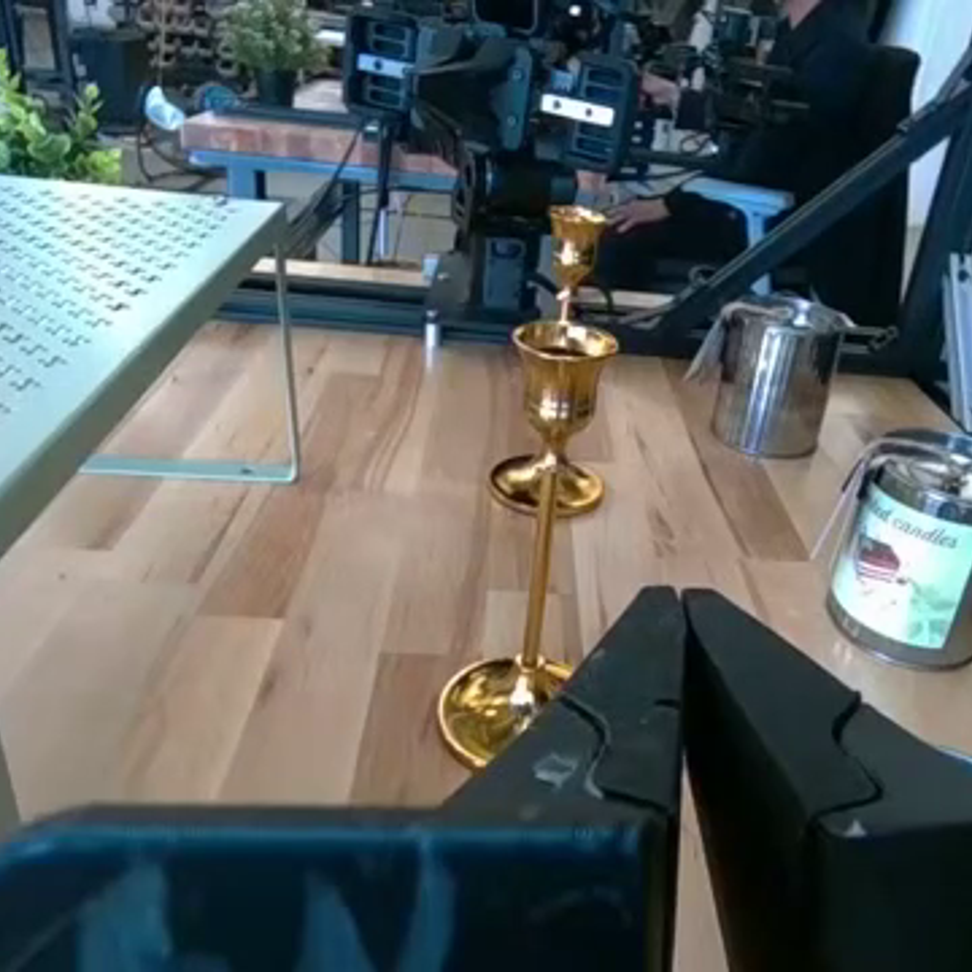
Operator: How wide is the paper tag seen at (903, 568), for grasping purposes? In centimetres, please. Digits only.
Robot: 5.5
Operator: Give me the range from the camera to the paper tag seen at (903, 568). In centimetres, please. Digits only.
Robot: 39.5
